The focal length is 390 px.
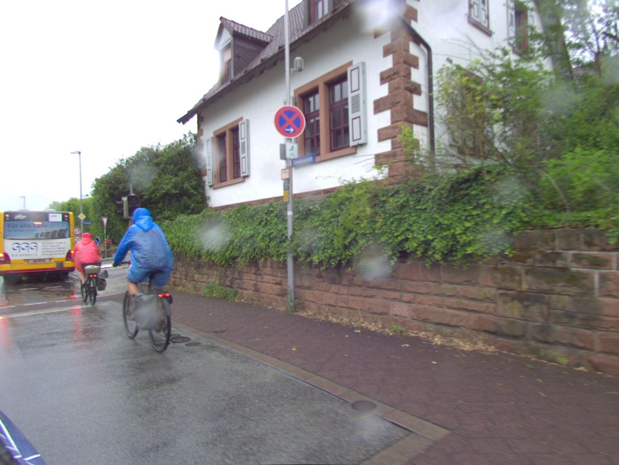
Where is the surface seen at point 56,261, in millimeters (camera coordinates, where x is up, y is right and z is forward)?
(-1116, -9906, 15036)

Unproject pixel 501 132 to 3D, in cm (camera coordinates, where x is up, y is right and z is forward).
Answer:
(117, 233, 468)

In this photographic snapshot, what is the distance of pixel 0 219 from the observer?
46.3 feet

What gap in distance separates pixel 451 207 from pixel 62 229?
50.8 ft

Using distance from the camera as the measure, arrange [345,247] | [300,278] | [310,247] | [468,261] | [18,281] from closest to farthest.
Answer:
[468,261] → [345,247] → [310,247] → [300,278] → [18,281]

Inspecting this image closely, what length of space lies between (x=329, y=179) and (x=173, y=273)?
5625 mm

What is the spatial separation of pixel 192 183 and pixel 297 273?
905cm

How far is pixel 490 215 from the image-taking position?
185 inches

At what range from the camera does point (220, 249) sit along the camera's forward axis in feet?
30.8

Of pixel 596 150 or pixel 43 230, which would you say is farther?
pixel 43 230

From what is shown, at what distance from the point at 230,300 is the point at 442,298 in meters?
5.35

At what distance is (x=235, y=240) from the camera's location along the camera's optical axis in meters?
9.09

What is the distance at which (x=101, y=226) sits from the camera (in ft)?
102

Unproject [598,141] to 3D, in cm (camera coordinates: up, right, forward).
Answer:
(158, 520, 697)

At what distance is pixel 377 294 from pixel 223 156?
10400 millimetres

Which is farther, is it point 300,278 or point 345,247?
point 300,278

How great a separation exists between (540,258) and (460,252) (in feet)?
2.80

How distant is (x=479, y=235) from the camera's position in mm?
4669

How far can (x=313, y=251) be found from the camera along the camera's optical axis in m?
6.67

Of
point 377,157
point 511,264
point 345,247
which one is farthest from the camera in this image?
point 377,157

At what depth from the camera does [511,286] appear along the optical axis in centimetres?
442

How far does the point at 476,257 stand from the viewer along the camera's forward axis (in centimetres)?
468

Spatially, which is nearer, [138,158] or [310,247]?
[310,247]
